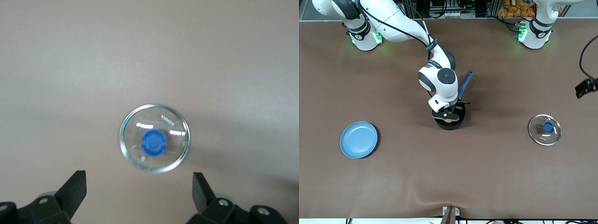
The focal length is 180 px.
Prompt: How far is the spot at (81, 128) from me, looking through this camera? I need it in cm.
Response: Estimated at 46.6 centimetres.

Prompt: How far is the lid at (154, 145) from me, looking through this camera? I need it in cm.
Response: Estimated at 40.0 centimetres.

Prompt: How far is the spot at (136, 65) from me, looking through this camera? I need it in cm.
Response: Estimated at 44.2 centimetres.

